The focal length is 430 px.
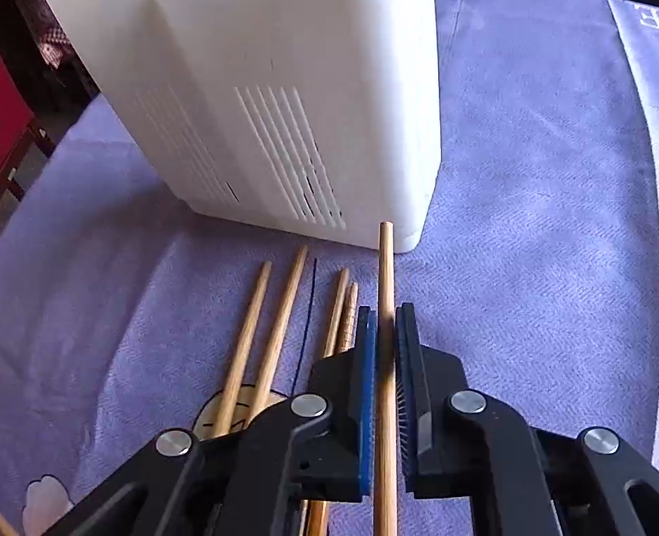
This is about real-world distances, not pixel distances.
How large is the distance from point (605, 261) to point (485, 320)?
2.44 inches

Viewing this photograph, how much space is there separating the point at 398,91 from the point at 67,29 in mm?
112

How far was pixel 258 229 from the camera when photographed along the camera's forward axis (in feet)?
0.691

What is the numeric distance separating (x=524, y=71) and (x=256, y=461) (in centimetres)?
26.2

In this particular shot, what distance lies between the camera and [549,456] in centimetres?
6.8

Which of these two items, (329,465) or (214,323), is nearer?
(329,465)

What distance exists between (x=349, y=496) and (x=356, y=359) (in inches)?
1.44

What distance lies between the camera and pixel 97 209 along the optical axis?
0.831ft

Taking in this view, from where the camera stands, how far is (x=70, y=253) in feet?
0.787

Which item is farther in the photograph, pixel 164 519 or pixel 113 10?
pixel 113 10

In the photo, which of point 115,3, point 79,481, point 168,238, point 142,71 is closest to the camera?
point 115,3

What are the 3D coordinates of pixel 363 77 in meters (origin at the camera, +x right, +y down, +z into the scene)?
(0.007, -0.044, 0.094)

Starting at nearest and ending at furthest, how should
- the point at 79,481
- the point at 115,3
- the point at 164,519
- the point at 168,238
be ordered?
the point at 164,519
the point at 115,3
the point at 79,481
the point at 168,238

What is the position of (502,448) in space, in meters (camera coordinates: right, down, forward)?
(0.029, 0.032, 0.065)

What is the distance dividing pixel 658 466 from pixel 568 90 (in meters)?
0.212

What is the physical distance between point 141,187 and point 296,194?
148 millimetres

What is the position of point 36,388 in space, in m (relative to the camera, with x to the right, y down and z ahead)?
(-0.167, 0.072, 0.195)

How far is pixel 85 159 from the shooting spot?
29.0 cm

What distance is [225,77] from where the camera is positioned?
107 mm

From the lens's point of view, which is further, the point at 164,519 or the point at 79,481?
the point at 79,481

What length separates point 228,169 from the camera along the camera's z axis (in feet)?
0.506

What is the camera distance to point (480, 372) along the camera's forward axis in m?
0.153

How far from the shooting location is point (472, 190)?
0.638ft
